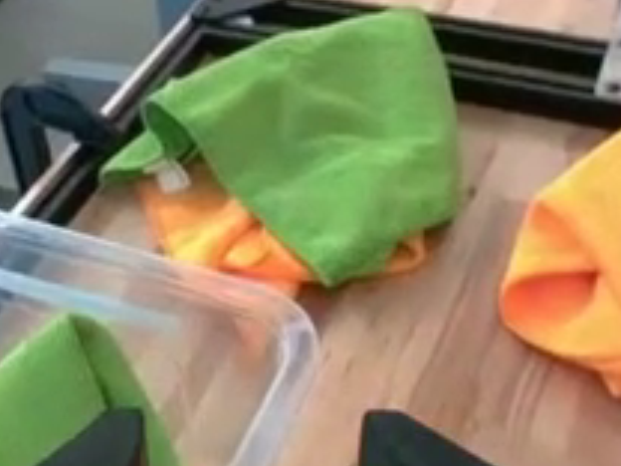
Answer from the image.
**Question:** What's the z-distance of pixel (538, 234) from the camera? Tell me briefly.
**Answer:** Seen from the camera, pixel (538, 234) lies at a depth of 56.1 cm.

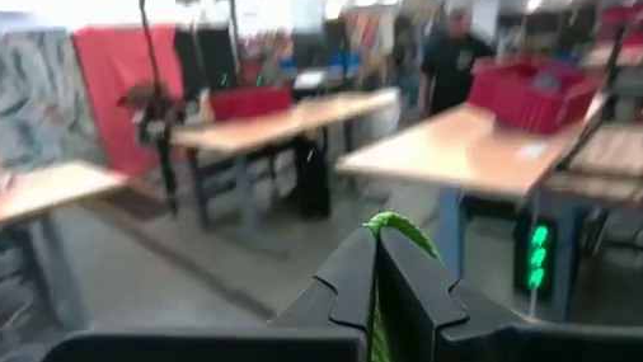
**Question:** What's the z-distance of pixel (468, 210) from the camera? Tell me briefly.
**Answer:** Seen from the camera, pixel (468, 210) lies at a depth of 314.1 cm.

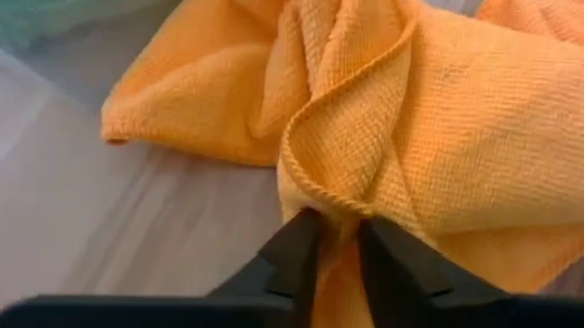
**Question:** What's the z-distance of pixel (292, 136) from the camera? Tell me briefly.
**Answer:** Seen from the camera, pixel (292, 136) lies at a depth of 10.7 cm.

